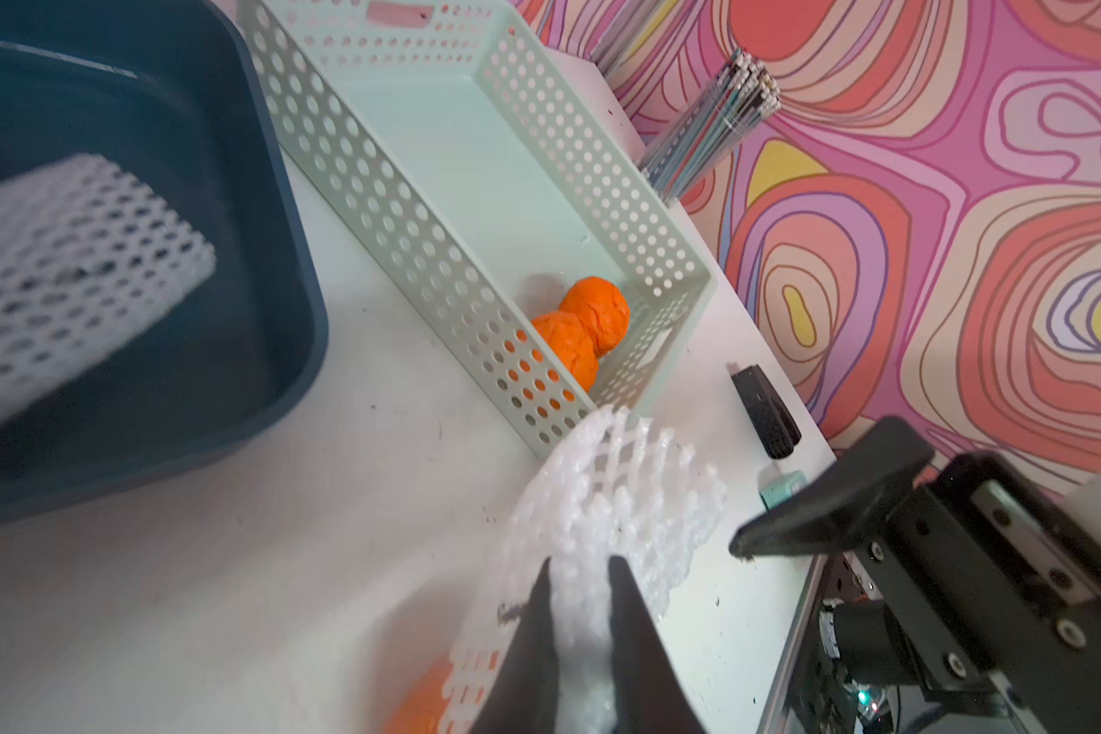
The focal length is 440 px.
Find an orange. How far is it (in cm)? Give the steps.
Location: (596, 302)
Opposite edges: (576, 283), (621, 339)
Size in the image = √((621 - 576)² + (339 - 283)²) = 72 px
Real size ≈ 5.6 cm
Depth = focal length × real size / size in the image = 440 × 5.6 / 72 = 34.2 cm
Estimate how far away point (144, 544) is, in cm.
17.6
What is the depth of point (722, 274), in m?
0.667
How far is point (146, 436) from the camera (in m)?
0.188
